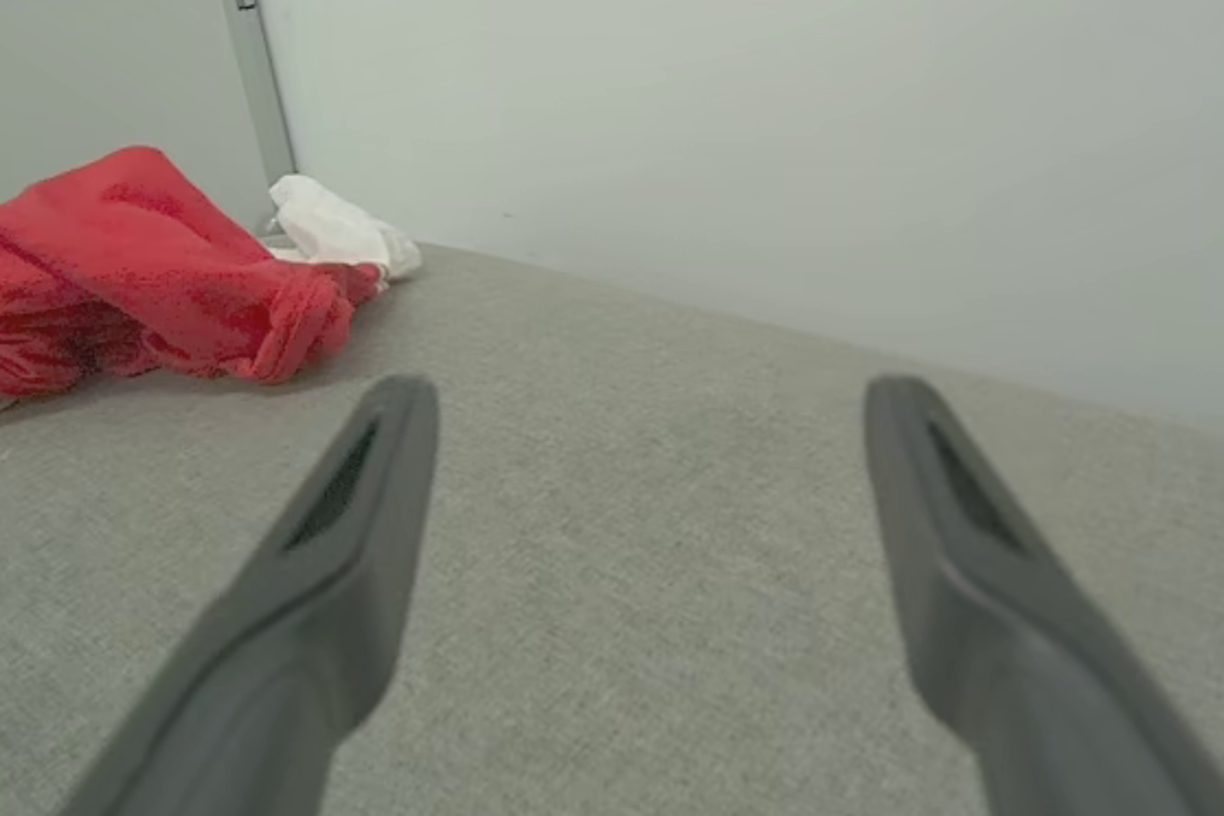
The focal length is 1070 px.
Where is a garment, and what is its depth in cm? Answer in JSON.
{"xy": [80, 277], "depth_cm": 39.4}
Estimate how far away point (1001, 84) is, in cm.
55.2
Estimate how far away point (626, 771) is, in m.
0.241
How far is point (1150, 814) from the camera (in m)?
0.063
